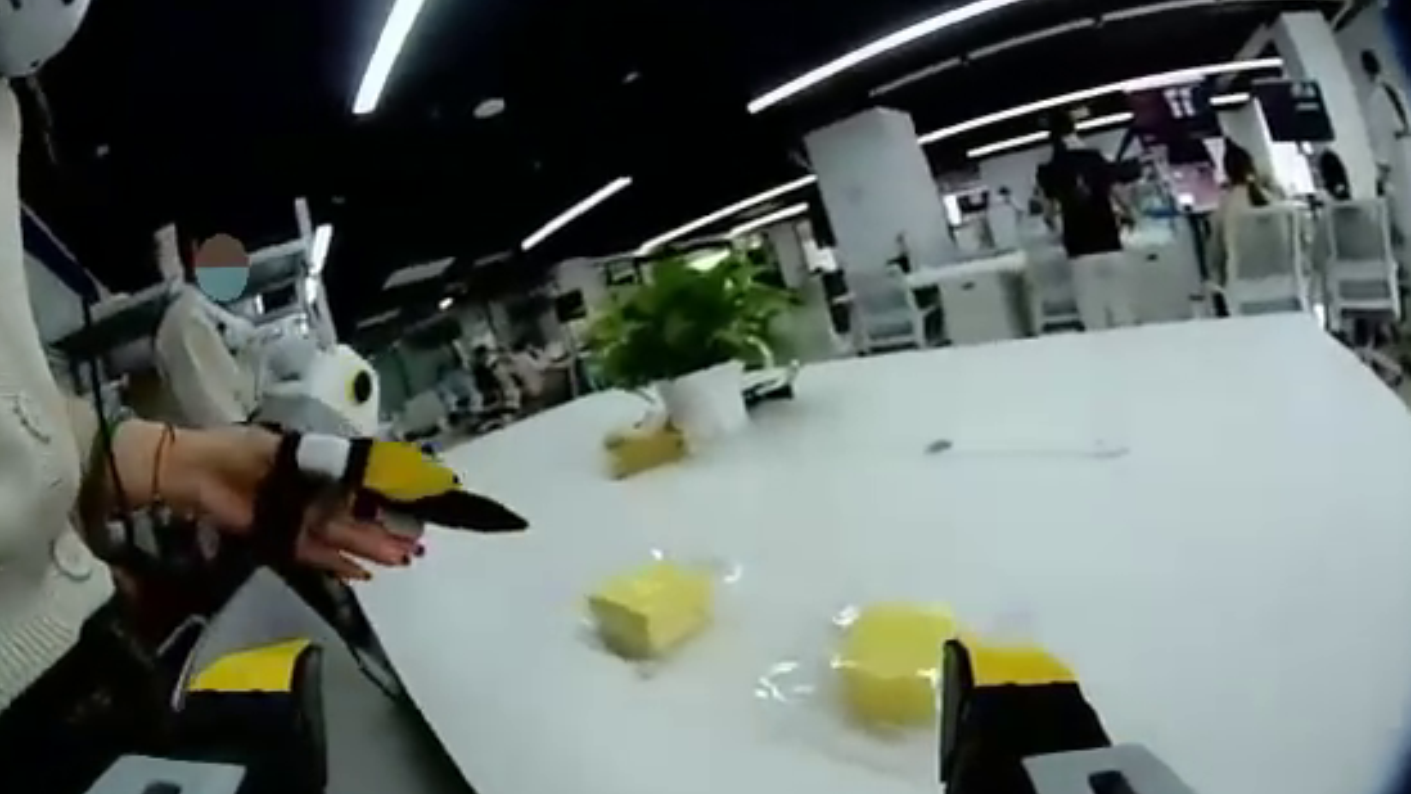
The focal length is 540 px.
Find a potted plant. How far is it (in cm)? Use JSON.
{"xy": [682, 332], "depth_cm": 84.8}
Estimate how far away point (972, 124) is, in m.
4.479
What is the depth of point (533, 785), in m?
0.279
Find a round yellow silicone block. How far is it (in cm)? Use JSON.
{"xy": [887, 664], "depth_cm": 24.8}
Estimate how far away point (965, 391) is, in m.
0.748
